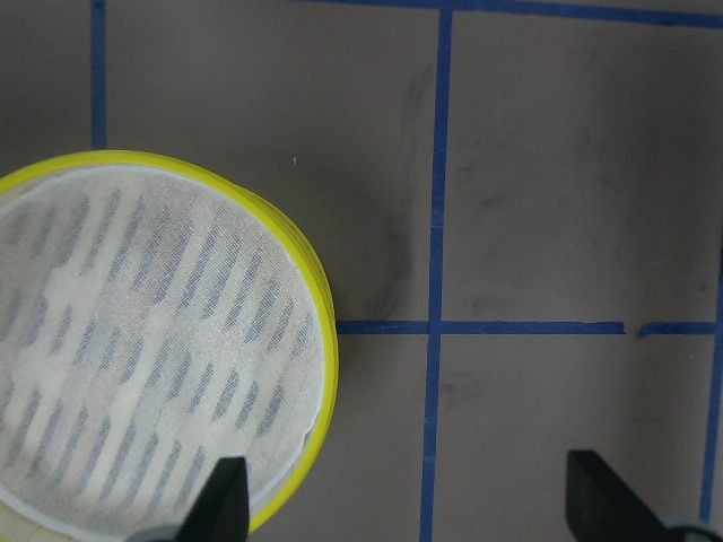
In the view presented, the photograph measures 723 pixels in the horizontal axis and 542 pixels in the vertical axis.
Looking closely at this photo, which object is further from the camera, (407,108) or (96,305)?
(407,108)

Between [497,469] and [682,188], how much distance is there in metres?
0.293

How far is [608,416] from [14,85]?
1.831 ft

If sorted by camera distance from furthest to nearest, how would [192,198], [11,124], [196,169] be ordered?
[11,124]
[192,198]
[196,169]

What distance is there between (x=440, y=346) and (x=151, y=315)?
0.228 metres

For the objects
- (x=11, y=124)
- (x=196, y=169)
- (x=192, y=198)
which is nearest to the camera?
(x=196, y=169)

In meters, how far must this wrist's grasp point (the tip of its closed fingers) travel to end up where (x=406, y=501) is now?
0.316

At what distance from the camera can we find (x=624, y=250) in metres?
0.452

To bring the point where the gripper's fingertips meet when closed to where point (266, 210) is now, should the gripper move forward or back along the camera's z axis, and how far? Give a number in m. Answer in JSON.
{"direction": "forward", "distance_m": 0.161}

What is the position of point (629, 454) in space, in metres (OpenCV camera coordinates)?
(0.231, 0.165, 0.460)

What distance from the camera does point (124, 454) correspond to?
334 millimetres

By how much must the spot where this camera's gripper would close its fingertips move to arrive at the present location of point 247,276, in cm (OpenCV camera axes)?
(-8.9, -5.4, 17.8)

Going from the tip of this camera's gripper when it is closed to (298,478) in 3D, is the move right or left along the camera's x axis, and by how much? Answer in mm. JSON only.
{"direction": "left", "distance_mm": 52}

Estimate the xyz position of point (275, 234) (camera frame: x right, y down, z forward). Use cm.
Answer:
(-5.7, -2.0, 31.9)

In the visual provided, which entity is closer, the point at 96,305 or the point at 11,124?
the point at 96,305

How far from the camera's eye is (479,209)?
439 millimetres

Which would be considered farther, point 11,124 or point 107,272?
point 11,124

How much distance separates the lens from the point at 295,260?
315 mm

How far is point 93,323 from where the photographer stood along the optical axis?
33.2cm

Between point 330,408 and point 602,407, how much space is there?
0.272 meters

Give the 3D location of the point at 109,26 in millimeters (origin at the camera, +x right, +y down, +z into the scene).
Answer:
(-203, -189, 406)

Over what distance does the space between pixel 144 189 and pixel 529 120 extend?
308mm

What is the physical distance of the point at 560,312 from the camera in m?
0.449

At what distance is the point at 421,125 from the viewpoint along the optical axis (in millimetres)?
432

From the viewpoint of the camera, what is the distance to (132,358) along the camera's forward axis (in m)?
0.335

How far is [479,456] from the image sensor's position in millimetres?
447

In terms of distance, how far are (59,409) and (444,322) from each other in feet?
0.937
